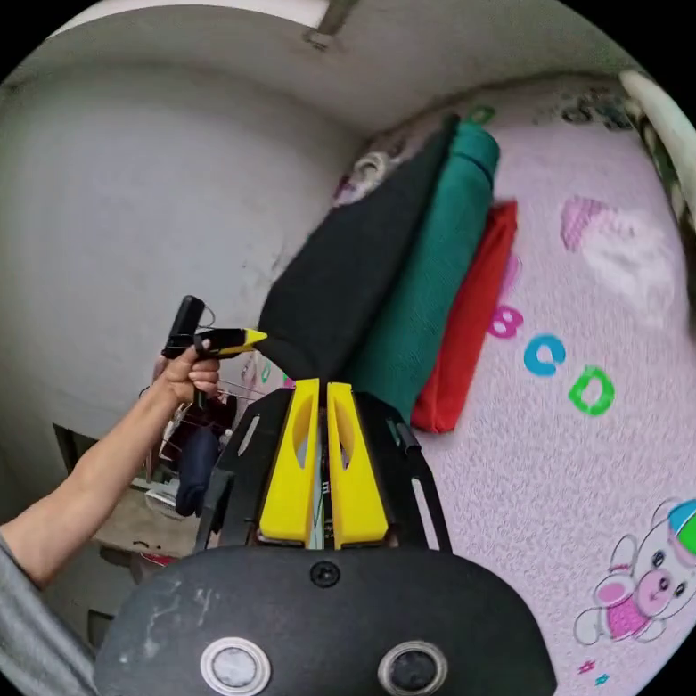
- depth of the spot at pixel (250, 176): 108.7 centimetres.
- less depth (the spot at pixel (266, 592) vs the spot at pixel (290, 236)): The spot at pixel (266, 592).
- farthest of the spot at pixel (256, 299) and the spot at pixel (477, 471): The spot at pixel (256, 299).
